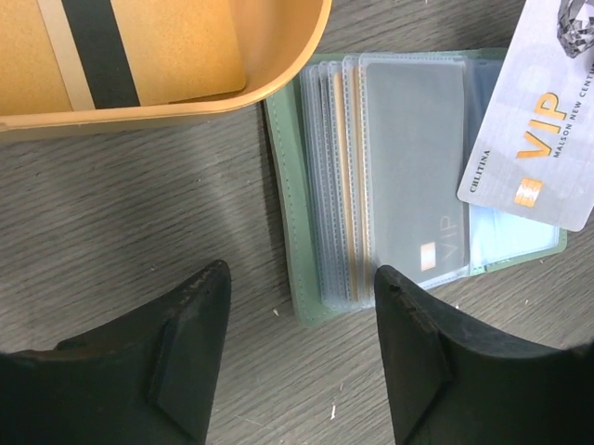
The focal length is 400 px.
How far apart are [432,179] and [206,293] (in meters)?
0.10

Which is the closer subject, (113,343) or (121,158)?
(113,343)

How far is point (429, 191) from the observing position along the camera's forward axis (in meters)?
0.16

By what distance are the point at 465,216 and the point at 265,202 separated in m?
0.09

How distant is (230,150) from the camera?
0.483ft

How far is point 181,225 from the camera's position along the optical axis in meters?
0.14

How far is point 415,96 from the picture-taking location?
0.489 ft

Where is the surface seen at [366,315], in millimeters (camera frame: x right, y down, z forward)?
(31, 42, 178)

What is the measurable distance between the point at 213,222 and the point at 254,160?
28mm

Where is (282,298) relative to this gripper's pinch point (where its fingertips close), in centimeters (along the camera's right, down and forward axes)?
(-0.7, 1.2, 1.4)

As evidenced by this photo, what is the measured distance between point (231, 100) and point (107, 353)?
0.06m

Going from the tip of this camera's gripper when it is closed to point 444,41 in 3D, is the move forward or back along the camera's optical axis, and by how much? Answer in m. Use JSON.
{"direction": "forward", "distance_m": 0.024}

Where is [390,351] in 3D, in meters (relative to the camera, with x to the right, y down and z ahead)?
(0.026, 0.035, 0.109)

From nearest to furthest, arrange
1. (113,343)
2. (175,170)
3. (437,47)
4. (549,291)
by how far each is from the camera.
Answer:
(113,343)
(175,170)
(437,47)
(549,291)

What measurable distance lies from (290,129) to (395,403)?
0.318ft

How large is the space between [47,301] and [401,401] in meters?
0.12

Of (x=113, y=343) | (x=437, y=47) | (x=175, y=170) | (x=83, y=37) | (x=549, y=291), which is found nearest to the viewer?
(x=113, y=343)

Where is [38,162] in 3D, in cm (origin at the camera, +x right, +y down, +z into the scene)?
(-8.1, -1.9, 12.6)

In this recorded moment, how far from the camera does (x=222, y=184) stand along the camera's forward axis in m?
0.15

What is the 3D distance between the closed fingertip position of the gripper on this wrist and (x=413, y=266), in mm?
46

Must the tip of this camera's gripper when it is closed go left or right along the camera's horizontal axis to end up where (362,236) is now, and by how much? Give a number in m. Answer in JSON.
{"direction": "right", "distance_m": 0.023}

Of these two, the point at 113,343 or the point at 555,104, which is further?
the point at 555,104

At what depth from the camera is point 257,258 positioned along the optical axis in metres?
0.16

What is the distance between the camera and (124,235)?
5.44 inches

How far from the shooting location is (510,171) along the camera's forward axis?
0.523ft

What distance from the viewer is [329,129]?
0.14 meters

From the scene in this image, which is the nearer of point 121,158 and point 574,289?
point 121,158
